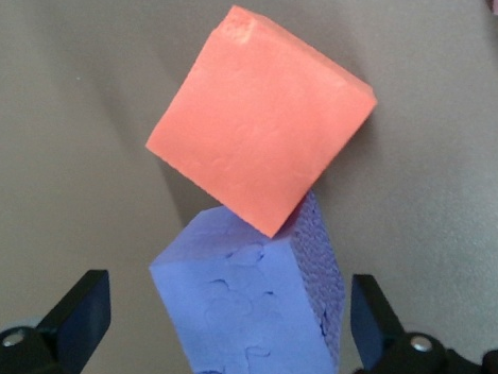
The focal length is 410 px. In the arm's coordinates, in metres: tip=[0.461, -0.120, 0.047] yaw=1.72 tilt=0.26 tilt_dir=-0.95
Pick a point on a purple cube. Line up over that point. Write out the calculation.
Purple cube: at (249, 309)
Where the gripper would land: (231, 295)
Gap right in the image ≈ 0.008 m
Gap up in the image ≈ -0.002 m
Image right, in the arm's axes = (cos(yaw), sin(yaw)) = (cos(1.72), sin(1.72)) = (-0.149, 0.989)
Image up, in the arm's axes = (-sin(yaw), cos(yaw)) = (-0.989, -0.149)
Move = gap right × image right + gap up × image up = 0.008 × (-0.149, 0.989) + (-0.002) × (-0.989, -0.149) = (0.001, 0.008) m
New position = tip + move = (0.461, -0.120) + (0.001, 0.008) = (0.462, -0.112) m
Distance to move = √(0.001² + 0.008²) = 0.008 m
Lined up already (within 0.02 m)? 0.008 < 0.02, so yes
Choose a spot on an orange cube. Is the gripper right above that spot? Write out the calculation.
Orange cube: at (258, 130)
Where the gripper would land: (231, 295)
Gap right in the image ≈ 0.013 m
Gap up in the image ≈ 0.068 m
Image right, in the arm's axes = (cos(yaw), sin(yaw)) = (cos(1.72), sin(1.72)) = (-0.149, 0.989)
Image up, in the arm's axes = (-sin(yaw), cos(yaw)) = (-0.989, -0.149)
Move = gap right × image right + gap up × image up = 0.013 × (-0.149, 0.989) + 0.068 × (-0.989, -0.149) = (-0.069, 0.003) m
New position = tip + move = (0.461, -0.120) + (-0.069, 0.003) = (0.392, -0.117) m
Distance to move = √((-0.069)² + 0.003²) = 0.069 m
Lined up (within 0.02 m)? 0.069 ≥ 0.02, so no
